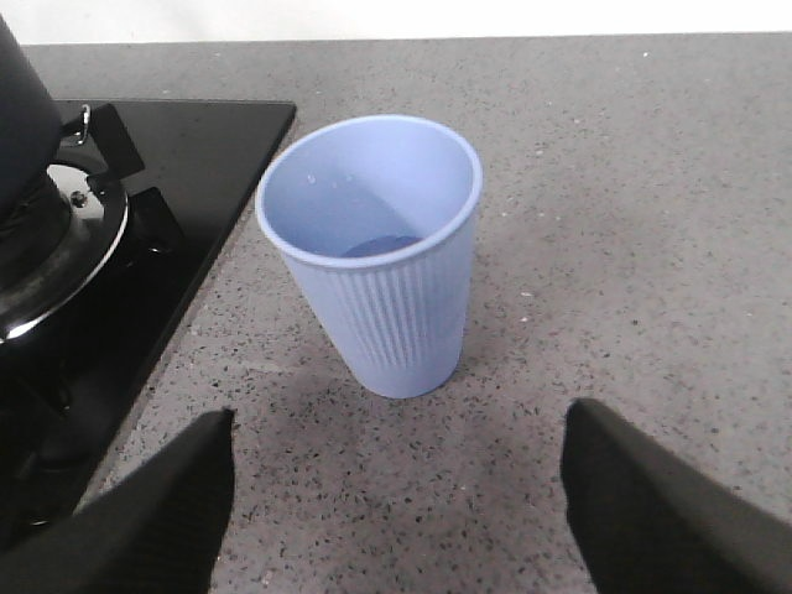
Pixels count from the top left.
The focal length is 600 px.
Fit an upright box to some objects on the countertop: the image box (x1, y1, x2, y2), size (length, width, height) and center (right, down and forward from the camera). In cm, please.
- light blue plastic cup: [255, 115, 483, 398], [7.8, 7.7, 10.6], [-0.3, -0.7, 25.7] cm

